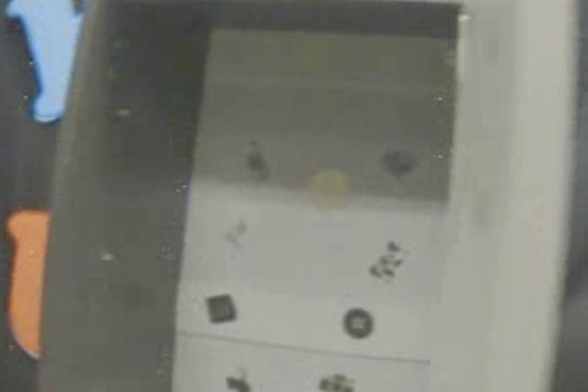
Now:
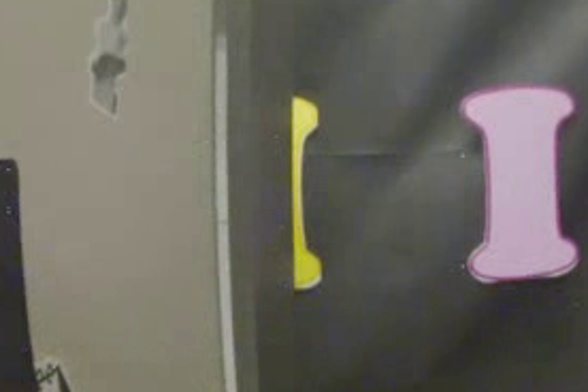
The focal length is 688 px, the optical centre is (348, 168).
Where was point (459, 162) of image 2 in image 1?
out of view
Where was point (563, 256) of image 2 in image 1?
out of view
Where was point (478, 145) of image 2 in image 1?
out of view
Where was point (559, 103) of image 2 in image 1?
out of view
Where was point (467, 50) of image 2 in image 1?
out of view
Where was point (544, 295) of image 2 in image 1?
out of view
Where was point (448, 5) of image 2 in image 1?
out of view
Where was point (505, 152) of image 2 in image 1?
out of view
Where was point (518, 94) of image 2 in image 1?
out of view
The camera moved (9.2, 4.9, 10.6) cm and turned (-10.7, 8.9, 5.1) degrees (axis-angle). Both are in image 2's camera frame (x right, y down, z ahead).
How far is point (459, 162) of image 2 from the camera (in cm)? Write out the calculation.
Same point in image 1: out of view, so can't triangulate
Estimated depth ≈ 97.0 cm
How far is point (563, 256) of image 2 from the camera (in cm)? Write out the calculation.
Same point in image 1: out of view, so can't triangulate
Estimated depth ≈ 95.7 cm
